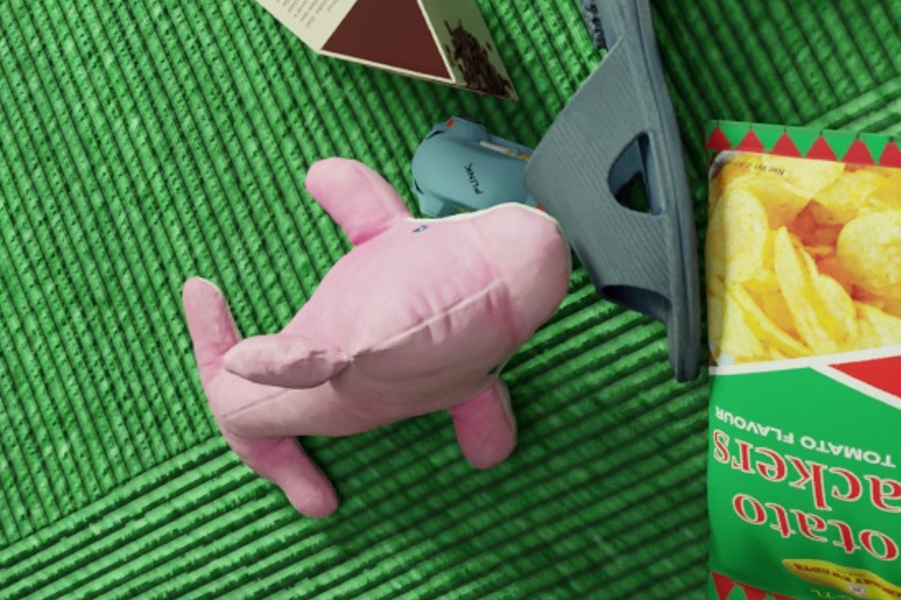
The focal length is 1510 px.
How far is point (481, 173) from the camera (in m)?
0.809
